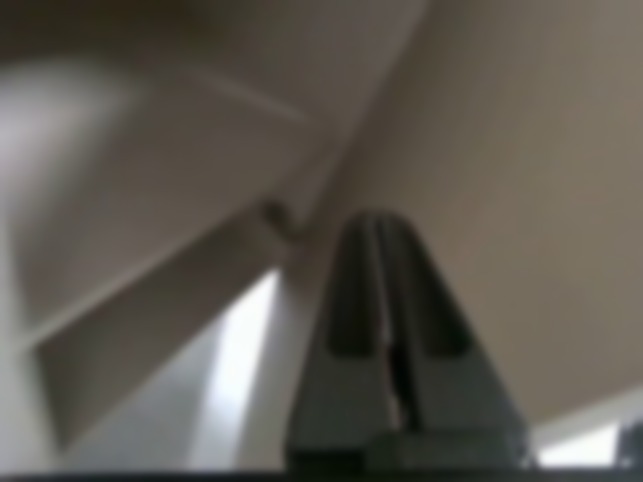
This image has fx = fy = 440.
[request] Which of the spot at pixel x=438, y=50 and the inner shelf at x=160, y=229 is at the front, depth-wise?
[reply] The inner shelf at x=160, y=229, by the look of it.
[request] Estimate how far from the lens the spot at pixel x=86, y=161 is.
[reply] About 34.6 cm from the camera.
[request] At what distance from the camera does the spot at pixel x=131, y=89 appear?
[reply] It's roughly 41.4 cm from the lens.
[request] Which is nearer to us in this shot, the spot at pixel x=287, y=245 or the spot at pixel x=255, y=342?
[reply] The spot at pixel x=287, y=245 is nearer.
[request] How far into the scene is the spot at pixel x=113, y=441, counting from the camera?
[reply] The camera is 58.2 cm from the spot at pixel x=113, y=441.
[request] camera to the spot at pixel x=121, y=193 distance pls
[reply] I'd say 34.3 cm.
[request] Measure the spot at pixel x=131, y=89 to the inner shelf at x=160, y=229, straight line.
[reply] Best guess: 16.1 cm.
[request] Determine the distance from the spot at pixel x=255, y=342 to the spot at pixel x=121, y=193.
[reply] Roughly 45.6 cm.
